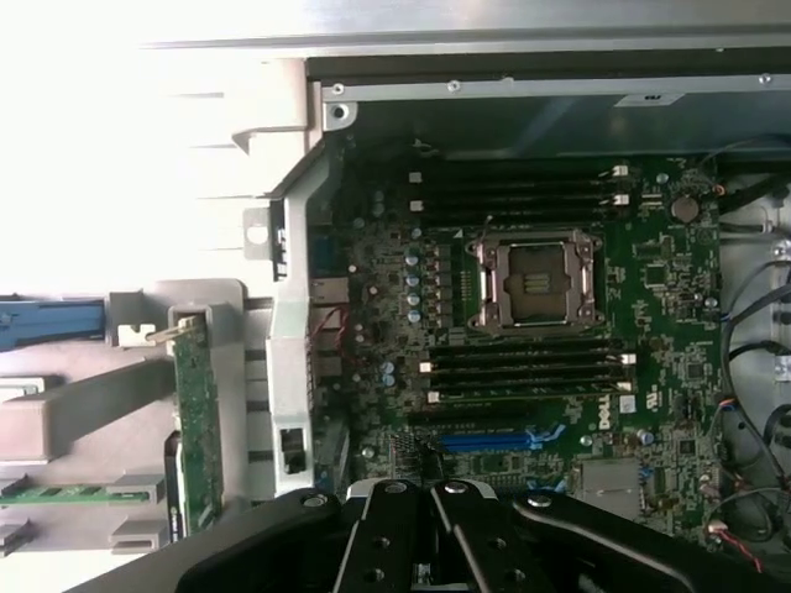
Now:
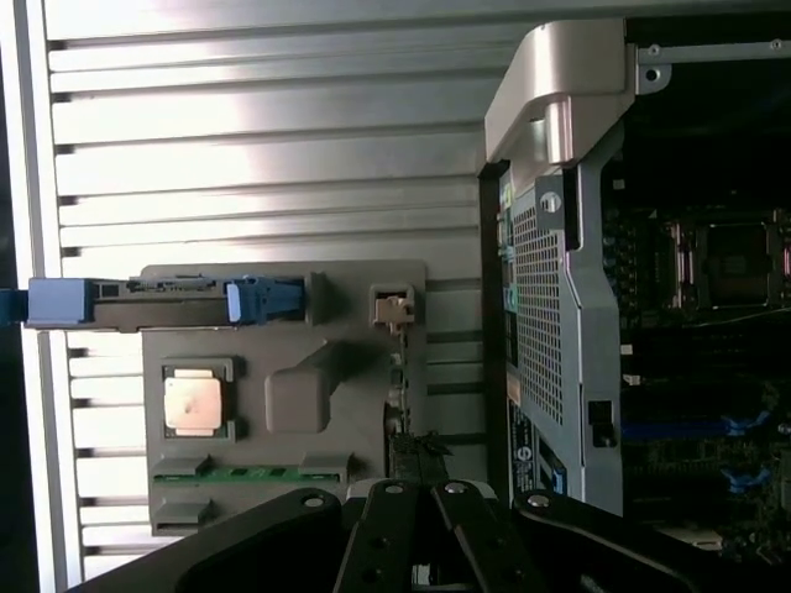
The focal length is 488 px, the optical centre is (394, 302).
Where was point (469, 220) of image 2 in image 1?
hidden
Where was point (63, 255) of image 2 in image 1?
out of view
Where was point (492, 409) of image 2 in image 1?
hidden
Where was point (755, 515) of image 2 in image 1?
hidden
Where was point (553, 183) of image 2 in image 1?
[259, 215]
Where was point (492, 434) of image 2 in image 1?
hidden
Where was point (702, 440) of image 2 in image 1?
[509, 453]
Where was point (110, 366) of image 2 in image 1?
out of view
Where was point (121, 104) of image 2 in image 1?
out of view
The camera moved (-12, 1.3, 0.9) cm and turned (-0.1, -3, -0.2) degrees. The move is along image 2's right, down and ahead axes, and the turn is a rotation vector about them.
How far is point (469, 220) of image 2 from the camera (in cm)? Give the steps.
In image 1: hidden, so can't triangulate
Depth ≈ 36.9 cm
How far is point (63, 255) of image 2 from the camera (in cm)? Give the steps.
In image 1: out of view, so can't triangulate
Depth ≈ 38.2 cm
